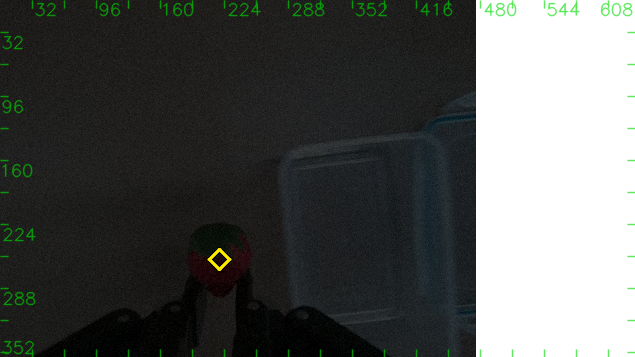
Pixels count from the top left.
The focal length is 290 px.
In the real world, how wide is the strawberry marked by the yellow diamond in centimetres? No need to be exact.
About 3 cm.
